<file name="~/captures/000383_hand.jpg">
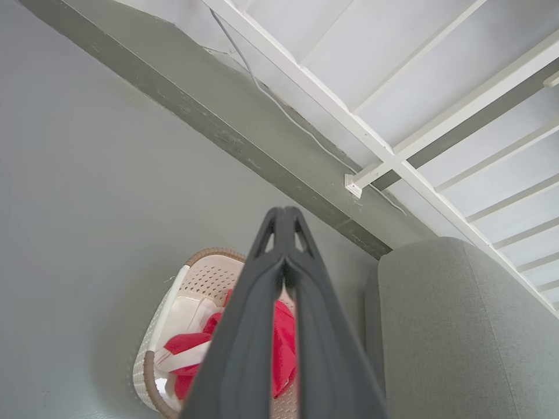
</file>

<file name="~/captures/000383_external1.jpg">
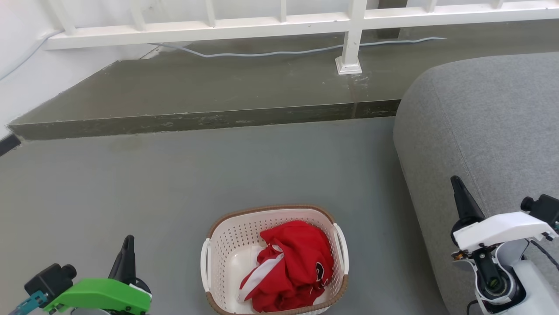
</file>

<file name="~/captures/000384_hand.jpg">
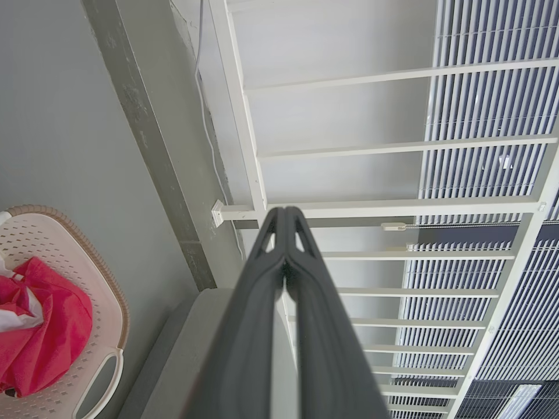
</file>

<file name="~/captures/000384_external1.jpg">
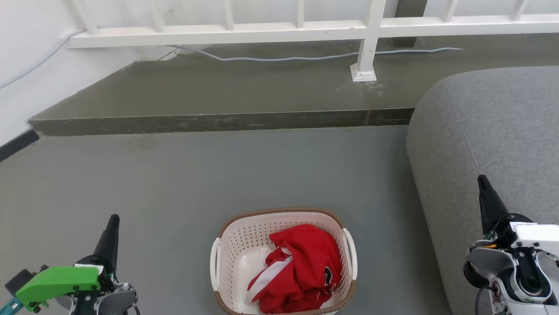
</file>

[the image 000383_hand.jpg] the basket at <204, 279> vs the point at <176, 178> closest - the basket at <204, 279>
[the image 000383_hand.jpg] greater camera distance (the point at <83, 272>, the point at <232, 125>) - the point at <232, 125>
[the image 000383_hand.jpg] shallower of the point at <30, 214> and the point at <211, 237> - the point at <30, 214>
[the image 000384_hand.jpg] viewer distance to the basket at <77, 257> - 40.8 cm
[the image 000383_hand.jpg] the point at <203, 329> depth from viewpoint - 49.7 cm
